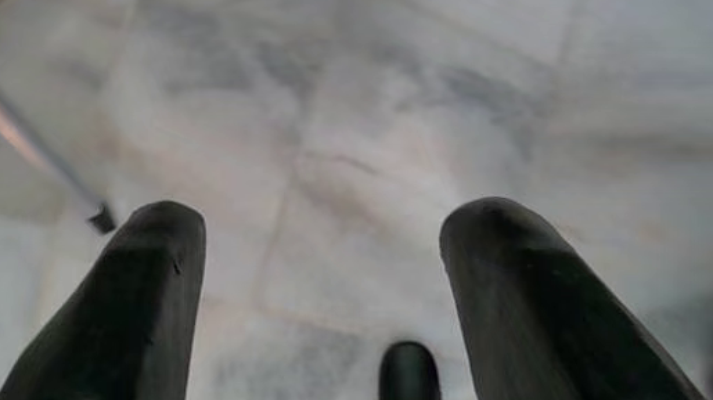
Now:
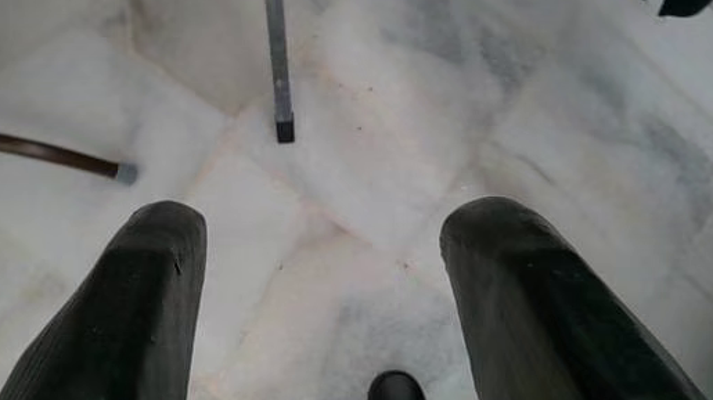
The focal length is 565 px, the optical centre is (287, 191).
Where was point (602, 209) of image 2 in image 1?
[430, 178]
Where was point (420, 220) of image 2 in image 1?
[260, 258]
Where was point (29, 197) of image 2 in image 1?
out of view
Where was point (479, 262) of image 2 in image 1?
on the gripper
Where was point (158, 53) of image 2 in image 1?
out of view
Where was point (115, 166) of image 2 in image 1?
out of view
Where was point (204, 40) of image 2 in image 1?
out of view
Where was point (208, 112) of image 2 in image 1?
[27, 231]
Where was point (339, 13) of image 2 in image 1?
[117, 83]
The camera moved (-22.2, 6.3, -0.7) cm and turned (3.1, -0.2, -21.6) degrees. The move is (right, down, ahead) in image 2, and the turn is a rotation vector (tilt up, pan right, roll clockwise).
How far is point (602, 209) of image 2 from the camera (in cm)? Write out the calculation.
Same point in image 1: (430, 178)
Lens distortion: small
Without the rotation = (430, 178) rotated by (-3.1, 0.2, 21.6) degrees = (421, 262)
Shift in x = 421 - 602 = -181 px
Pixels from centre = 421 - 287 = 134 px
Depth = (focal length × move right - pixels from centre × move ahead) / shift = (565 × (-22.2) - 134 × (-0.7)) / (-181) = (-12543 - (-93.8)) / (-181) = -12449.2 / (-181) = 68.8 cm
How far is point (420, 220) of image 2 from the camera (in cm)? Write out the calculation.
Same point in image 1: (260, 258)
Lens distortion: small
Without the rotation = (260, 258) rotated by (-3.1, 0.2, 21.6) degrees = (233, 274)
Shift in x = 233 - 420 = -187 px
Pixels from centre = 233 - 287 = -54 px
Depth = (focal length × move right - pixels from centre × move ahead) / shift = (565 × (-22.2) - (-54) × (-0.7)) / (-187) = (-12543 - 37.8) / (-187) = -12580.8 / (-187) = 67.3 cm
